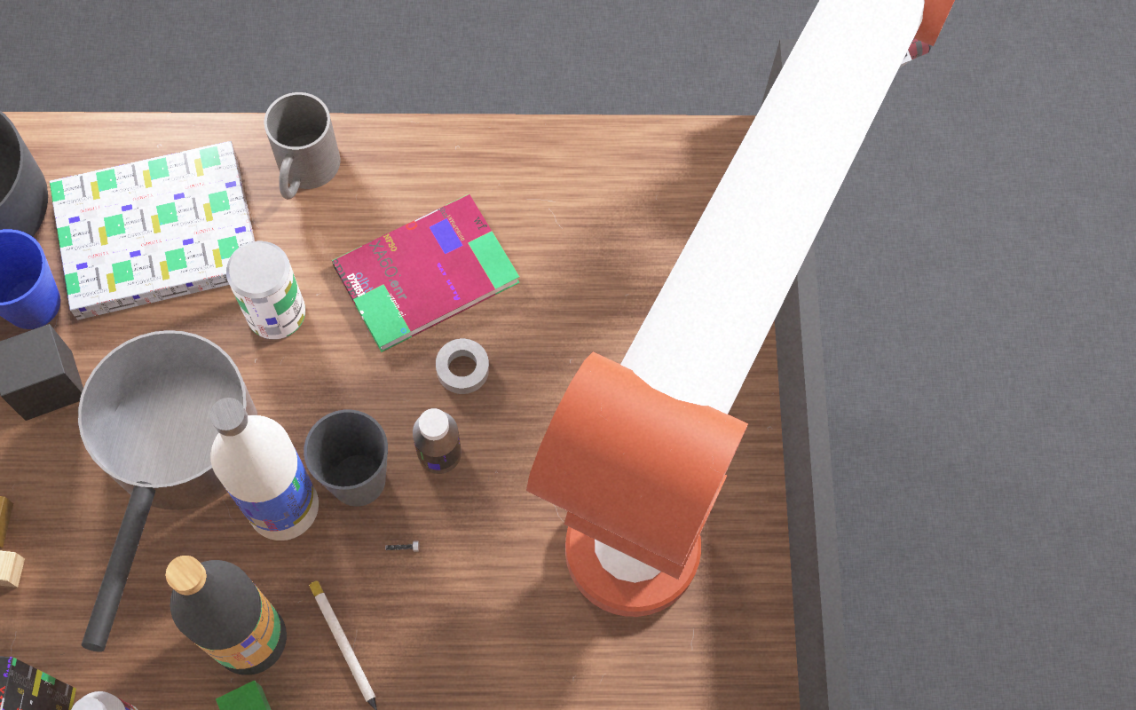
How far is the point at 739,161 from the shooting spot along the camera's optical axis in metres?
1.077

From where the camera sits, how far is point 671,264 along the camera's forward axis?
5.393ft

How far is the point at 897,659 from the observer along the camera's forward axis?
233.1 centimetres

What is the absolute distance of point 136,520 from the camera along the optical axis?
141.7cm

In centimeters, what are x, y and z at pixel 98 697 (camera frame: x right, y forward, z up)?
(-44.6, 136.6, -32.6)

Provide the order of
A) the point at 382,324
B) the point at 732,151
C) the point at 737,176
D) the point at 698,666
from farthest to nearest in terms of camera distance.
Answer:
the point at 732,151 > the point at 382,324 > the point at 698,666 > the point at 737,176

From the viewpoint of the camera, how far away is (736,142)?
1704 millimetres

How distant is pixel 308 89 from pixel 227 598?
1.602 metres

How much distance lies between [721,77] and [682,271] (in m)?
1.770

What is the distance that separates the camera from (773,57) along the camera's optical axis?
274.1cm

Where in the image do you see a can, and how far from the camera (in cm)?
(266, 289), 148.7 cm

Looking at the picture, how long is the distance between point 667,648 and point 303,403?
474 millimetres

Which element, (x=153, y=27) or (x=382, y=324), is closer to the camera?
(x=382, y=324)

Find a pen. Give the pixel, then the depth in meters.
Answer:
(343, 643), 1.468 meters

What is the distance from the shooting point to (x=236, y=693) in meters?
1.417

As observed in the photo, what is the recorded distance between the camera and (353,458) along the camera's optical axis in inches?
60.87

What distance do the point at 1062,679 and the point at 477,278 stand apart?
1.303 meters

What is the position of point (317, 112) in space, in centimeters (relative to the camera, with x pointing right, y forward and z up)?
(-28.5, 163.4, 27.6)
